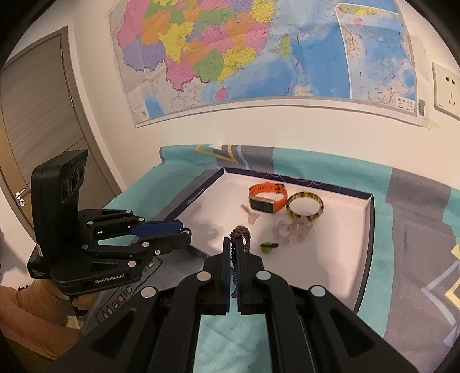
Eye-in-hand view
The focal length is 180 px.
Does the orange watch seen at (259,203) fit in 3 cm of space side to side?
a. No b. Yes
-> a
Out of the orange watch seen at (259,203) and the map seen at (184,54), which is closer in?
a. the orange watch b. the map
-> a
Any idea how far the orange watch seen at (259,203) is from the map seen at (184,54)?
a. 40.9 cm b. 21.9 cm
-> a
